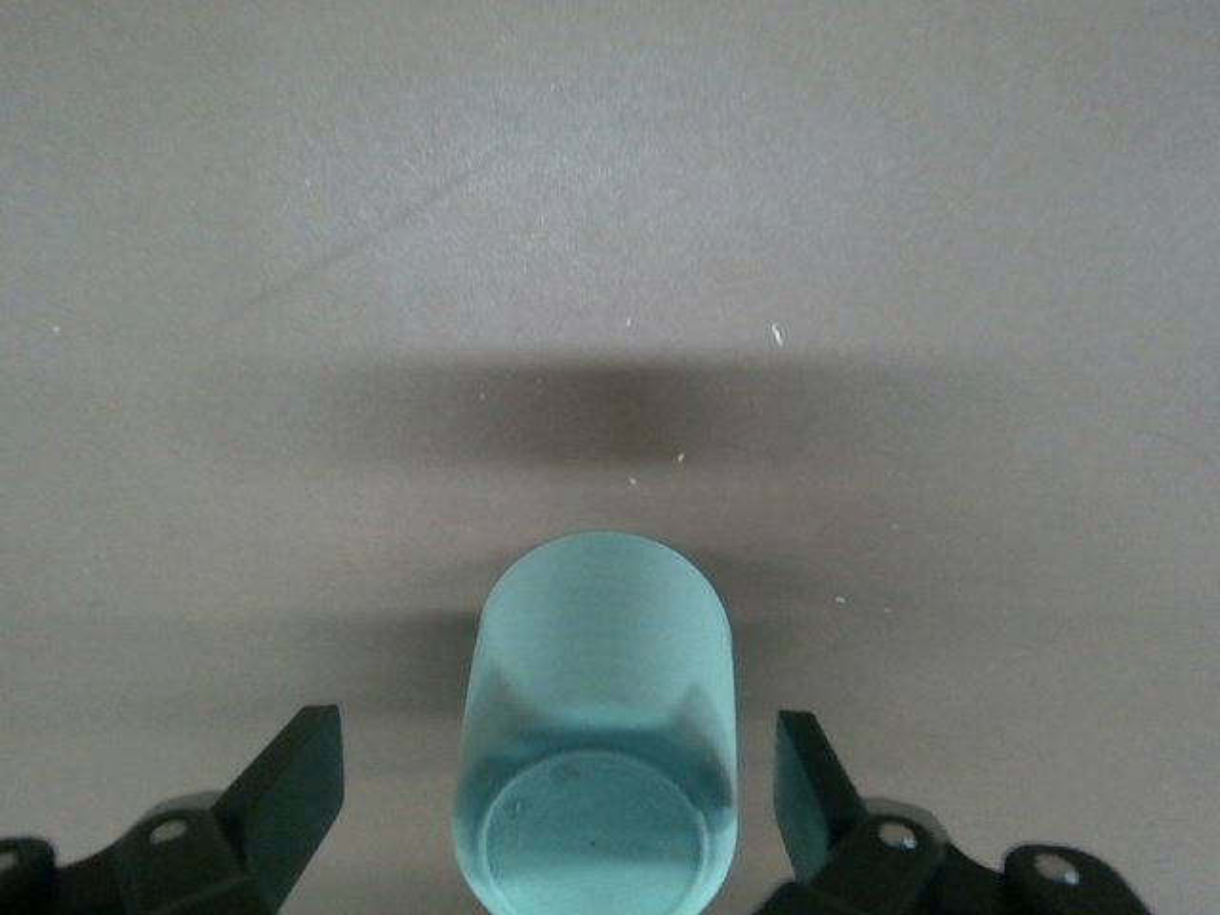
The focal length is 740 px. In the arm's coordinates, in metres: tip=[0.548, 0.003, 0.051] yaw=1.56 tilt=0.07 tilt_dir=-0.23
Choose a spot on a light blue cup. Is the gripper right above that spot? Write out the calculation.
Light blue cup: pixel (595, 809)
Where the gripper would land: (566, 728)
Error right in the picture ≈ 0.007 m
Error up in the picture ≈ 0.001 m
Picture right, in the arm's axes = (cos(yaw), sin(yaw)) = (cos(1.56), sin(1.56)) = (0.011, 1.000)
Picture up, in the arm's axes = (-sin(yaw), cos(yaw)) = (-1.000, 0.011)
Move = error right * picture right + error up * picture up = 0.007 * (0.011, 1.000) + 0.001 * (-1.000, 0.011) = (-0.001, 0.007) m
New position = tip + move = (0.548, 0.003) + (-0.001, 0.007) = (0.547, 0.010) m
Distance to move = sqrt((-0.001)^2 + 0.007^2) = 0.007 m
Lined up (within 0.02 m)? 0.007 < 0.02, so yes
